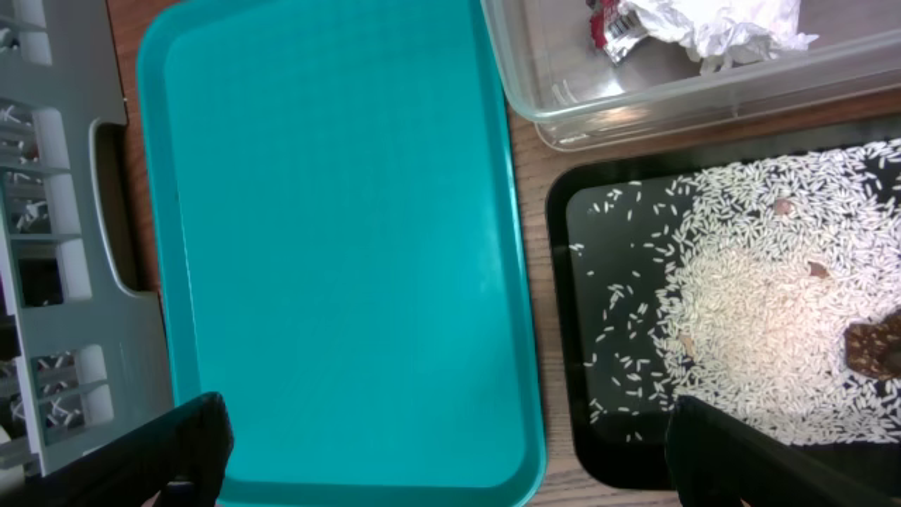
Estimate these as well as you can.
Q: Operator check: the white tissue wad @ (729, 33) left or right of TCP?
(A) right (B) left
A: (A) right
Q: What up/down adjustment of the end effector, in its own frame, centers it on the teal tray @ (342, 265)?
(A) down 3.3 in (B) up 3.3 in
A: (A) down 3.3 in
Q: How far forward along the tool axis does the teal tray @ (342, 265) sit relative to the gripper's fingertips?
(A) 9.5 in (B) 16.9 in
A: (A) 9.5 in
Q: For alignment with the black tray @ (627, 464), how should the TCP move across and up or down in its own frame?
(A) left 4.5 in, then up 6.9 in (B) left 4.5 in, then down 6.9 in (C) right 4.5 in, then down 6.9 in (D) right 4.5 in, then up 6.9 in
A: (C) right 4.5 in, then down 6.9 in
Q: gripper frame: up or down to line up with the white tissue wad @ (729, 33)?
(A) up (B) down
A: (A) up
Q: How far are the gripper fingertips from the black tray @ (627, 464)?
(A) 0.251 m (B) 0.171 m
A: (A) 0.251 m
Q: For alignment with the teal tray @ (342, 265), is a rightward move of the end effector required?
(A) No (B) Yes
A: (A) No
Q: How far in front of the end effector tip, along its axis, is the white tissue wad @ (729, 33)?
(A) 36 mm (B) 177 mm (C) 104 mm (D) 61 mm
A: (B) 177 mm
